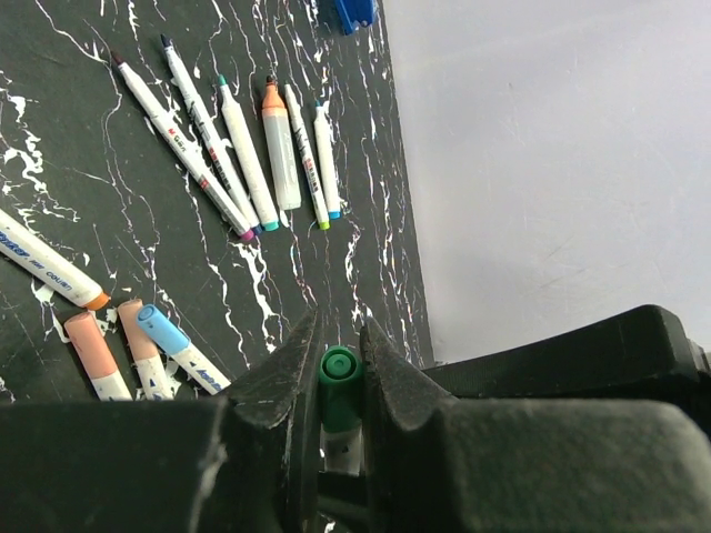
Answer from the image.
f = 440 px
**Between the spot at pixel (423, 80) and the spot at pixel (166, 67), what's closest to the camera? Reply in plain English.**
The spot at pixel (166, 67) is closer.

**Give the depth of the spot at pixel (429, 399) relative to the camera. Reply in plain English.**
Somewhere near 7.8 centimetres.

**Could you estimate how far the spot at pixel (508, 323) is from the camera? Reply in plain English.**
About 69.2 centimetres.

